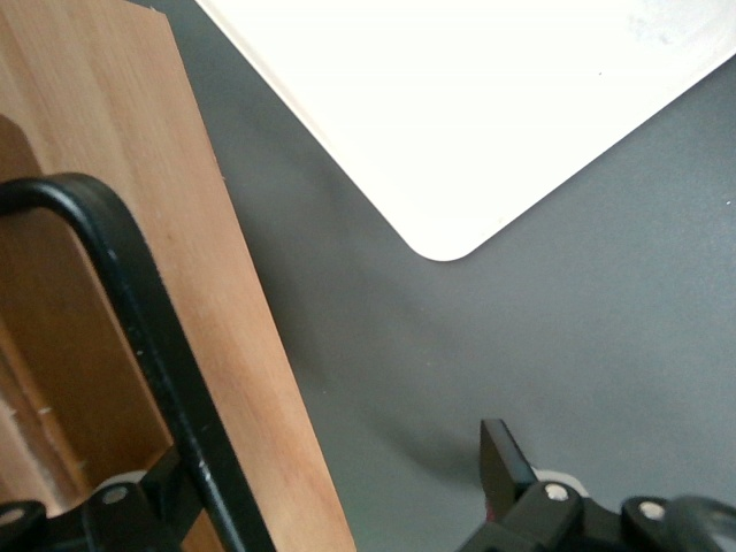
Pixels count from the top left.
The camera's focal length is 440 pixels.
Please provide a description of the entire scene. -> A wooden structure with a black bar-shaped handle occupies the left side of the view, and a bright white flat object with a rounded corner extends in from the top. Both appear against a plain grey surface. Black gripper parts with visible screws are at the lower left and lower right.
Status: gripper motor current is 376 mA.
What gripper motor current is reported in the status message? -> 376 mA
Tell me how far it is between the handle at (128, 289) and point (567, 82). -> 313 millimetres
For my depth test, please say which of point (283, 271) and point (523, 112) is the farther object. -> Point (283, 271)
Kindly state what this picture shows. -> The picture shows a close view from a gripper of a wooden piece with a black handle beside a white, round-cornered object on a grey surface.
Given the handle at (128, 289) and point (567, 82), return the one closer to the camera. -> The handle at (128, 289)
